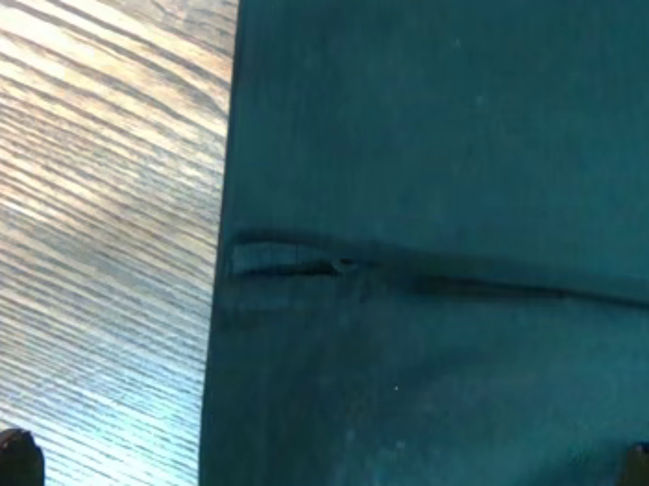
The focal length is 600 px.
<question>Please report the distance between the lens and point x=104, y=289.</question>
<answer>Looks like 19.7 centimeters.</answer>
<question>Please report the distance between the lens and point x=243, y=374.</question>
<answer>Looks like 20.1 centimeters.</answer>
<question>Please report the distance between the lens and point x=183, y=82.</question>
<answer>Looks like 18.6 centimeters.</answer>
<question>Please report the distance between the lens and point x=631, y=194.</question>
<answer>Looks like 18.8 centimeters.</answer>
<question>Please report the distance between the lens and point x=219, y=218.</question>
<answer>Looks like 19.2 centimeters.</answer>
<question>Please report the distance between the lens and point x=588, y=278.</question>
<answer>Looks like 19.3 centimeters.</answer>
